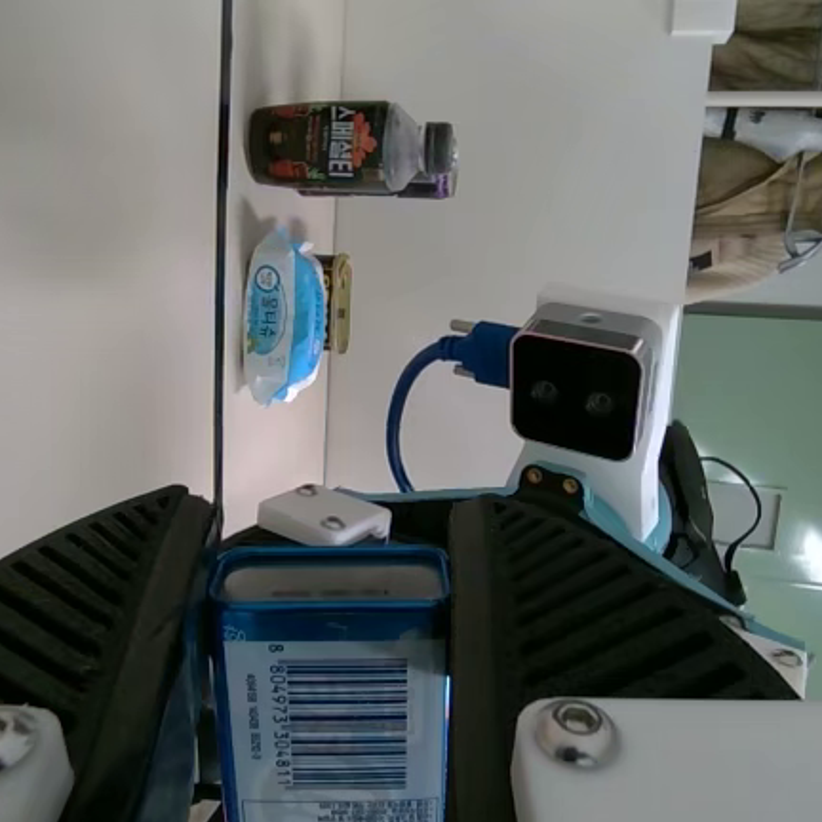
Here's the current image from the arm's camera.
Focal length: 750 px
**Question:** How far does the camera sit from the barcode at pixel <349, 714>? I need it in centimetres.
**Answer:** 11.0 cm

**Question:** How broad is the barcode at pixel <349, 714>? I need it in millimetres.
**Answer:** 17 mm

